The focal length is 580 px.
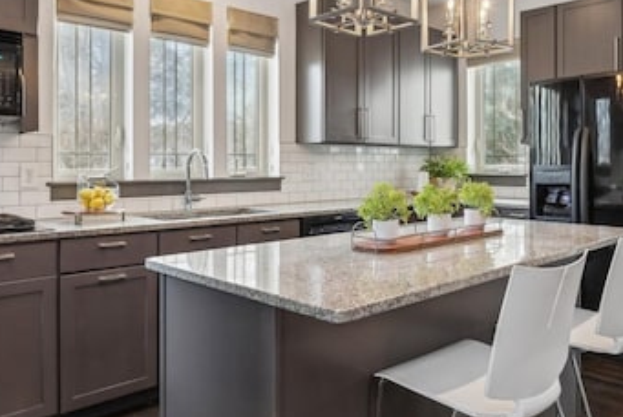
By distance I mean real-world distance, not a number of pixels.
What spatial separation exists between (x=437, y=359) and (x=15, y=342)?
189 centimetres

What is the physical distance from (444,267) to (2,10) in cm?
252

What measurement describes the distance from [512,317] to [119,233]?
211 centimetres

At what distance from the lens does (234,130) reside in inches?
166

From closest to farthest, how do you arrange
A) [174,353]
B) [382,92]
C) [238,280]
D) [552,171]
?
[238,280] < [174,353] < [552,171] < [382,92]

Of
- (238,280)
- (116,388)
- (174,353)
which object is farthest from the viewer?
(116,388)

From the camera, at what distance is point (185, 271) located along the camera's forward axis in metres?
1.75

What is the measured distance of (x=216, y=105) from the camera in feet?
13.2

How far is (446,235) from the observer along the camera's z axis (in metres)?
2.35

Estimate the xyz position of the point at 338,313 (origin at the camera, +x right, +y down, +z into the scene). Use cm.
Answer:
(7, 23, 132)

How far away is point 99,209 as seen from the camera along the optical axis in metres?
3.34

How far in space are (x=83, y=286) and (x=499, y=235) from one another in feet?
6.41

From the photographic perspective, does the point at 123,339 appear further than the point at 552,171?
No

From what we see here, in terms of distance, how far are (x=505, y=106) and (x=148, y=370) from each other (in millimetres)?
3807

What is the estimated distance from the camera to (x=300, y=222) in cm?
374

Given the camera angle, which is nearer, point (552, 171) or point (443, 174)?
point (552, 171)

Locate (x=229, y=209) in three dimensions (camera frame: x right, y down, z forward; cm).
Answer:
(-54, -1, 400)

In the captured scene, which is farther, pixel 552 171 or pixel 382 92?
pixel 382 92

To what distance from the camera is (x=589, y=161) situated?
143 inches

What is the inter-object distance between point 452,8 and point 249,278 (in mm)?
1548

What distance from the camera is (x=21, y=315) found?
2.74 meters

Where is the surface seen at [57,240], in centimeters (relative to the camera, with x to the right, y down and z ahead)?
(-115, 13, 282)

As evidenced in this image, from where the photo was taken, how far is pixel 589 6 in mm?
4030
